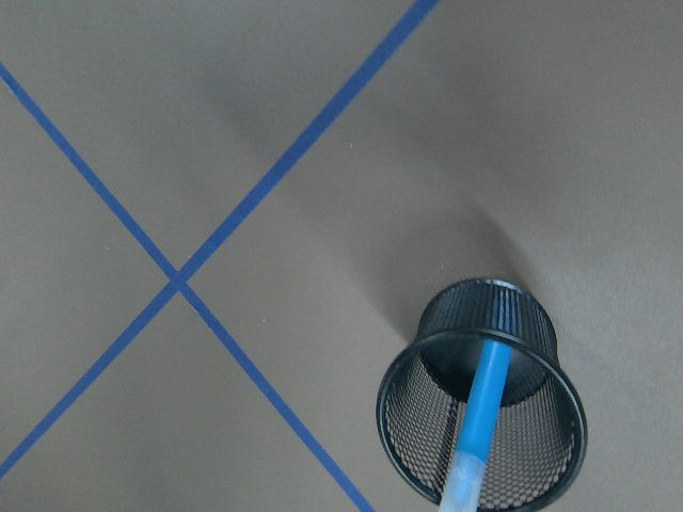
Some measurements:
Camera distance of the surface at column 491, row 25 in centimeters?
27.3 cm, roughly.
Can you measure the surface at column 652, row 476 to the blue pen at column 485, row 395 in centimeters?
It's about 14.8 cm.
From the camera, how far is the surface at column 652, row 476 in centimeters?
29.3 cm or so.
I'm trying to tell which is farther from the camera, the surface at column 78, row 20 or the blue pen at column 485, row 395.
Farther: the surface at column 78, row 20
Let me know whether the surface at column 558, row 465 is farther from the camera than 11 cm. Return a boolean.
True
